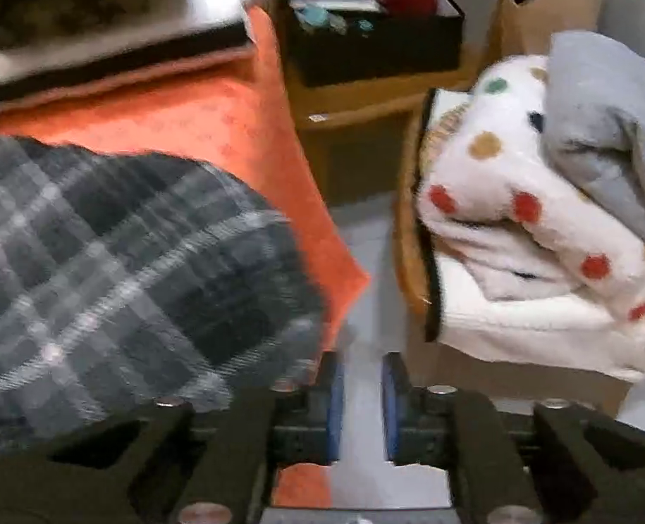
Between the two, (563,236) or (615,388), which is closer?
(563,236)

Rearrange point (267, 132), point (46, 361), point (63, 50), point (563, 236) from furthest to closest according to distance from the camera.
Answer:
point (563, 236)
point (267, 132)
point (63, 50)
point (46, 361)

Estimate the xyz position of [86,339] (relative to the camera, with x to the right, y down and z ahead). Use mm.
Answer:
(-109, 36, 223)

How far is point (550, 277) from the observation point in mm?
585

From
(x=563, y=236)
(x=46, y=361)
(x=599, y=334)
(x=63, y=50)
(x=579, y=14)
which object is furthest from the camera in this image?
(x=579, y=14)

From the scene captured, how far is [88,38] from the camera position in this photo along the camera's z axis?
0.954 ft

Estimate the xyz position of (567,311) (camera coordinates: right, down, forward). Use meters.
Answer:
(0.300, 0.064, 0.594)

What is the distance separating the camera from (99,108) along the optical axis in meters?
0.34

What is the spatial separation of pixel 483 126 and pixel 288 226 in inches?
14.95

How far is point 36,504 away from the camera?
0.189 ft

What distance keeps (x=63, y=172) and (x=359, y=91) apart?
0.67 metres

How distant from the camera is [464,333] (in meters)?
0.63

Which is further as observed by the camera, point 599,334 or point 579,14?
point 579,14

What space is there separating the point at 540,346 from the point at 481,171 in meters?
0.25

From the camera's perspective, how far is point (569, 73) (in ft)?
1.67

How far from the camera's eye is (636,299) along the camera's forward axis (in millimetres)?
553

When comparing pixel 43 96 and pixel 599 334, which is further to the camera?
pixel 599 334

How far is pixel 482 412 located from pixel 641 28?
1062 mm

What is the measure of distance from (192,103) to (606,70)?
432 millimetres

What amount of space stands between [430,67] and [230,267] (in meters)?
0.78

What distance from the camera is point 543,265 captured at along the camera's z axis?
1.898ft

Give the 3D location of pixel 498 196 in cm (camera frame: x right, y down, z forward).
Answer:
(18.9, -7.1, 54.1)

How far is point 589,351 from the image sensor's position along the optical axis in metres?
0.64
